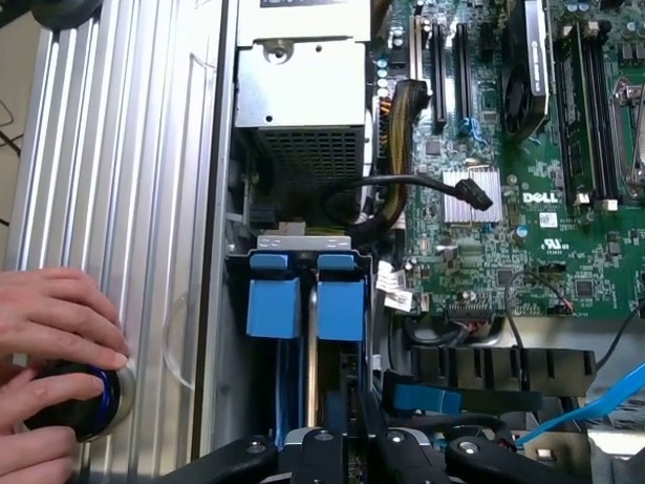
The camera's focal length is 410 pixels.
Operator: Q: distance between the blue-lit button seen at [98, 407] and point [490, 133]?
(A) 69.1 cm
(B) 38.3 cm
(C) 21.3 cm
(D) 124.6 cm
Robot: (B)
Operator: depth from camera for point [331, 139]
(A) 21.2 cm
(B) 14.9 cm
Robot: (A)
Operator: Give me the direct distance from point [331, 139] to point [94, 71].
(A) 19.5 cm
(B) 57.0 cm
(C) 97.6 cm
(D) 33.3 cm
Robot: (D)
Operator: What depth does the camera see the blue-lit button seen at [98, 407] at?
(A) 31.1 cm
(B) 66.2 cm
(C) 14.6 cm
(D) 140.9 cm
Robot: (A)
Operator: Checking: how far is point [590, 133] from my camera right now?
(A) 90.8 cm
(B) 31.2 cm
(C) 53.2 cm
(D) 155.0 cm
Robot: (B)
